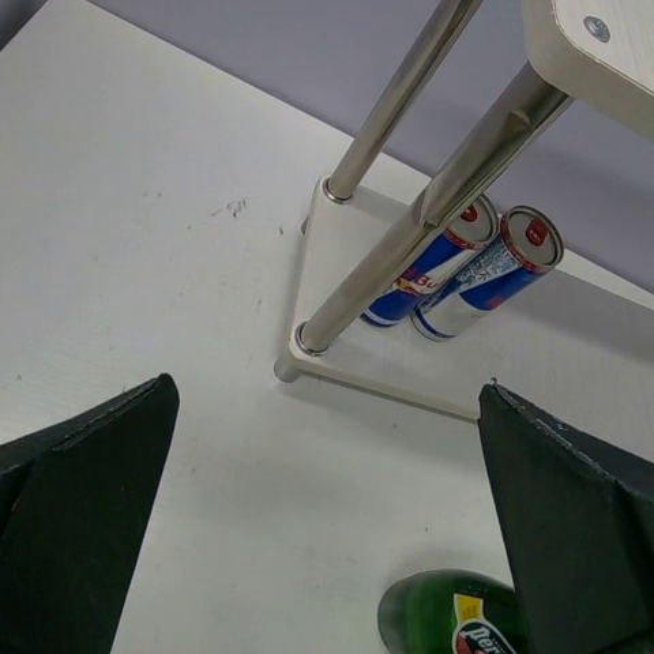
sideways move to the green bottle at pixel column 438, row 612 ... Right: 66 mm
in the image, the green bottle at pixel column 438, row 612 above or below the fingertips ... Below
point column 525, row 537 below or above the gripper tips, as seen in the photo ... Below
